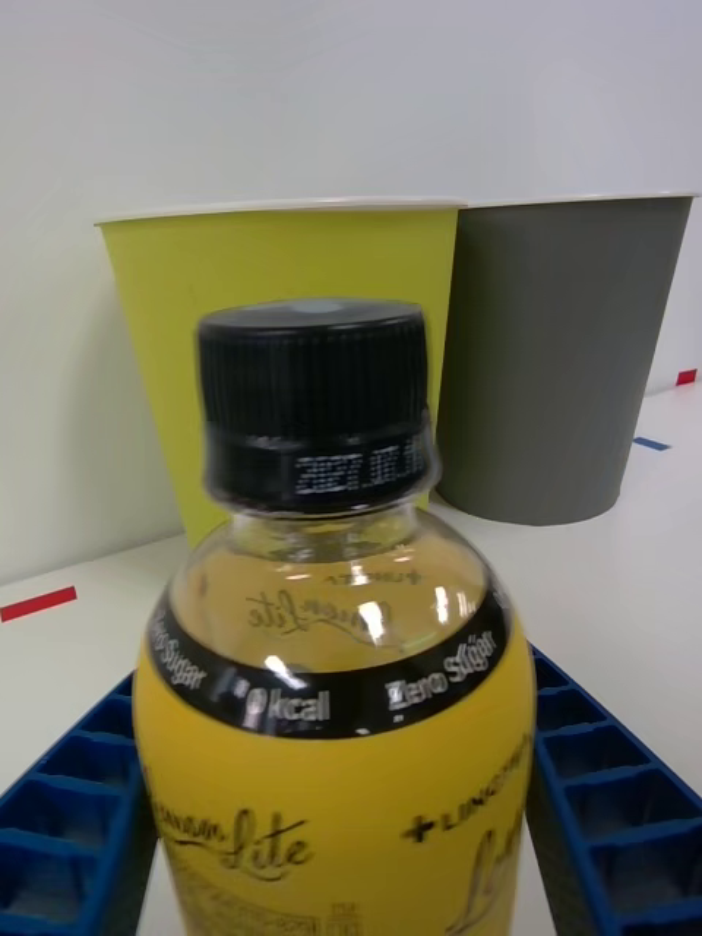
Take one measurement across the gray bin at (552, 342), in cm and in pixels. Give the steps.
Actual size ≈ 22.8 cm
Opposite edges: (542, 524), (575, 202)
Size in the image = sqrt((575 - 542)^2 + (524 - 202)^2) = 324 px
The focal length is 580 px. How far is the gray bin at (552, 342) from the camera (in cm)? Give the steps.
Depth = focal length * actual size / size in the image = 580 * 22.8 / 324 = 40.8 cm
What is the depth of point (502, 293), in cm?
37.7
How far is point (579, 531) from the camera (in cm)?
43.5
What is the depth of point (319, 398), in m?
0.080
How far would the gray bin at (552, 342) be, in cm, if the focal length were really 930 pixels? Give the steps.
Depth = focal length * actual size / size in the image = 930 * 22.8 / 324 = 65.4 cm
